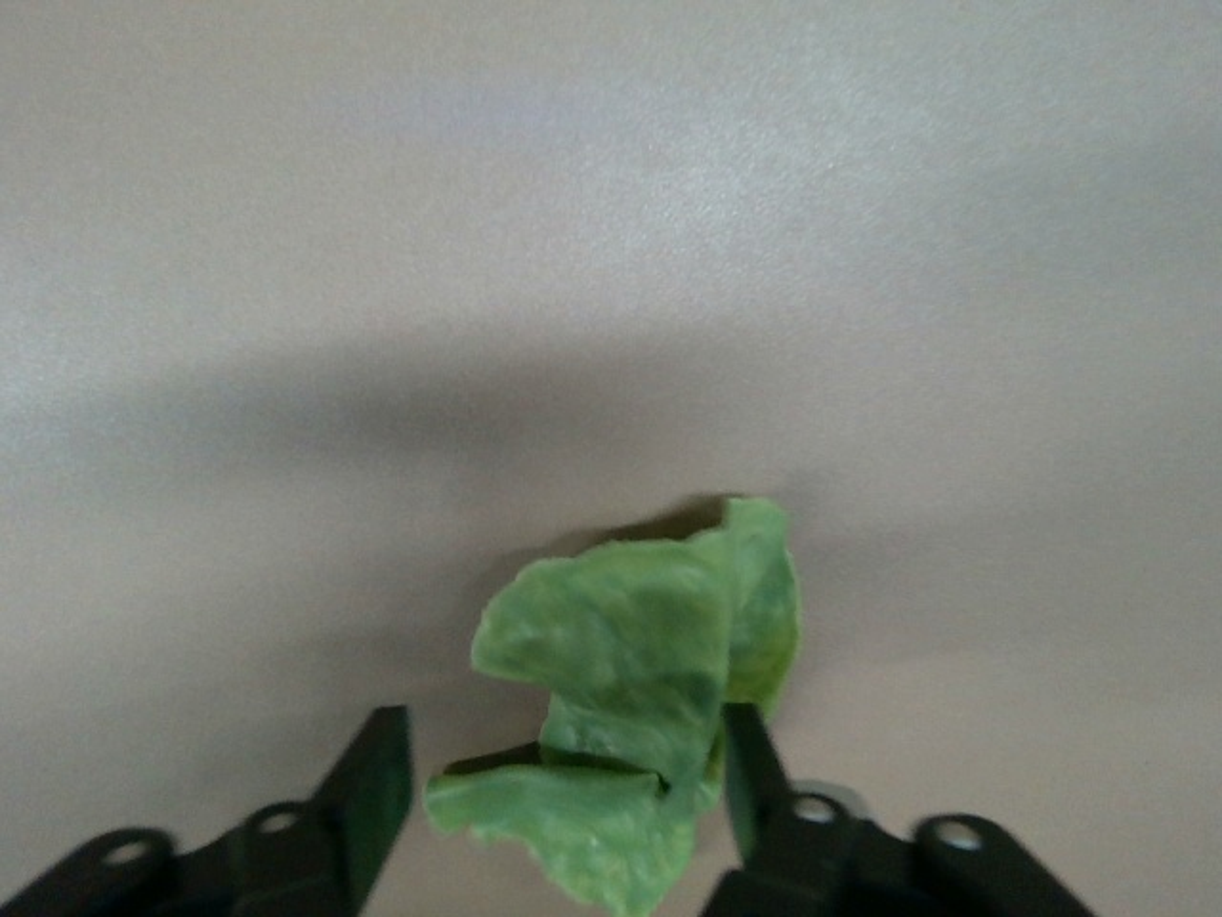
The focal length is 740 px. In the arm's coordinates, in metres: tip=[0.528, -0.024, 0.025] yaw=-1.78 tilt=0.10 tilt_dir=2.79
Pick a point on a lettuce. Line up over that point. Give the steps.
Lettuce: pixel (640, 688)
Spot straight below the gripper: (568, 718)
Offset right in the picture ≈ 0.016 m
Offset up in the picture ≈ 0.011 m
Picture right, in the arm's axes = (cos(yaw), sin(yaw)) = (cos(-1.78), sin(-1.78)) = (-0.208, -0.978)
Picture up, in the arm's axes = (-sin(yaw), cos(yaw)) = (0.978, -0.208)
Move = offset right × picture right + offset up × picture up = 0.016 × (-0.208, -0.978) + 0.011 × (0.978, -0.208) = (0.007, -0.018) m
Target = tip + move = (0.528, -0.024) + (0.007, -0.018) = (0.535, -0.042) m
Distance to move = √(0.007² + (-0.018)²) = 0.019 m
Lined up before the move (within 0.02 m)? 0.019 < 0.02, so yes
